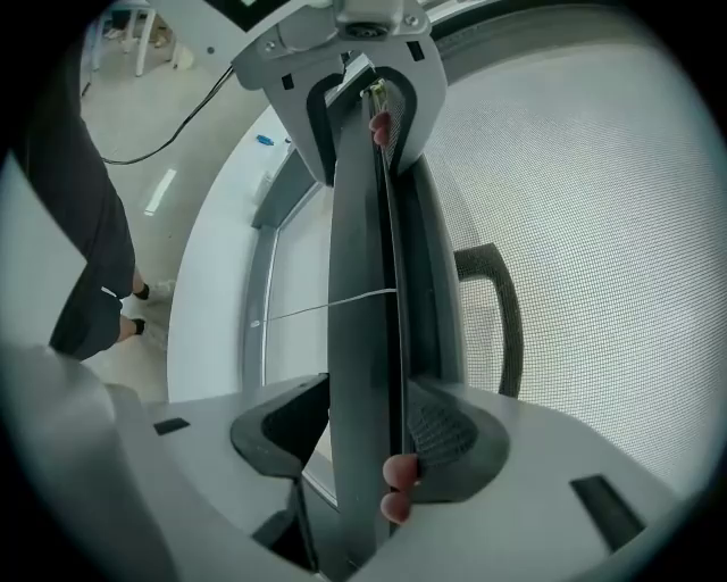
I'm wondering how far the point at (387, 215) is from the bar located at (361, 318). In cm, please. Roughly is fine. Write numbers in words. eight centimetres
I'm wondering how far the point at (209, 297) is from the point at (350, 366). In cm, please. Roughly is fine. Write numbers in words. sixty-five centimetres
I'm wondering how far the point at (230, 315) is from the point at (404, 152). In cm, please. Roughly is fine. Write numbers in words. seventy centimetres
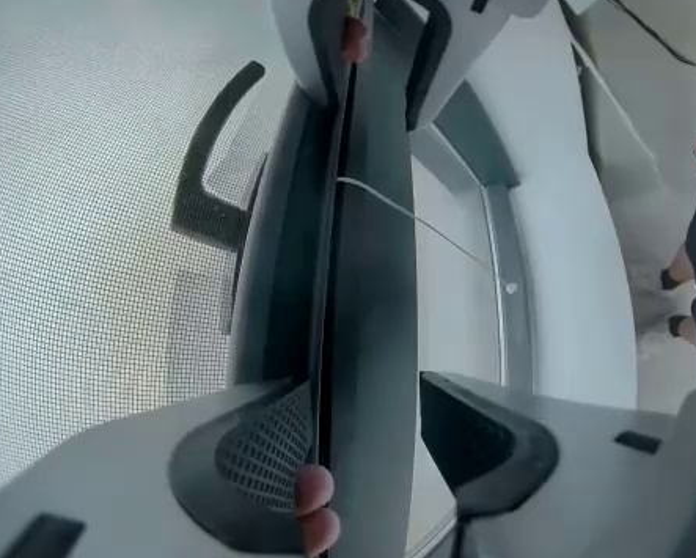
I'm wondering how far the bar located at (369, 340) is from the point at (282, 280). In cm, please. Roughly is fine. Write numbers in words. five centimetres
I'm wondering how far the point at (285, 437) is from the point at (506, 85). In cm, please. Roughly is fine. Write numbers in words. sixty-six centimetres
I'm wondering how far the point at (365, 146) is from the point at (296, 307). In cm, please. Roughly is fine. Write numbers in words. nine centimetres
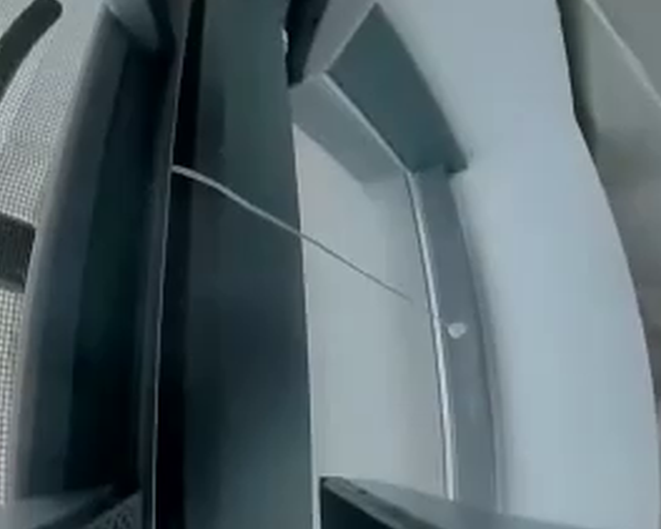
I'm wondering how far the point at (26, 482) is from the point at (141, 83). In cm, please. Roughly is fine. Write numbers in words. twelve centimetres
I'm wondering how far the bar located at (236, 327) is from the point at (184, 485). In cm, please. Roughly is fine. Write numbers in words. five centimetres
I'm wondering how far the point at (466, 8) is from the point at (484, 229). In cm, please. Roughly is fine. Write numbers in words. thirty-nine centimetres
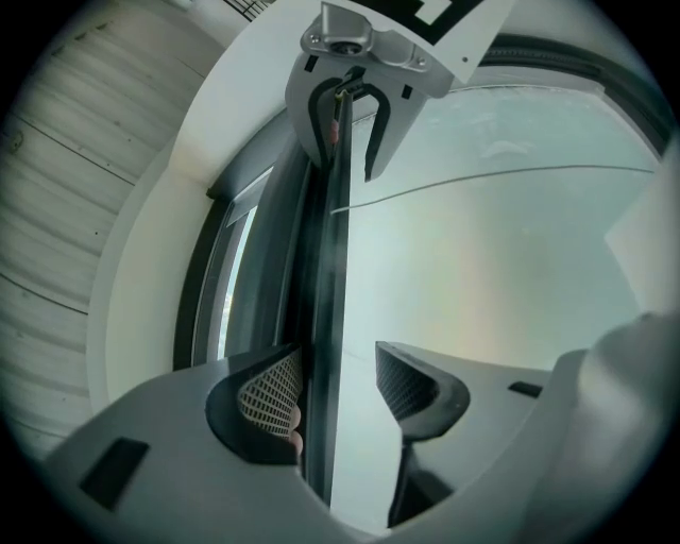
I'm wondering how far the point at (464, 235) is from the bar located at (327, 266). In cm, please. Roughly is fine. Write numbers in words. fourteen centimetres
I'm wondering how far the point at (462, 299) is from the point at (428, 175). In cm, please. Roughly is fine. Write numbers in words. sixteen centimetres
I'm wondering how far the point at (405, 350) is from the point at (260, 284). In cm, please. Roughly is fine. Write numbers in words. ten centimetres
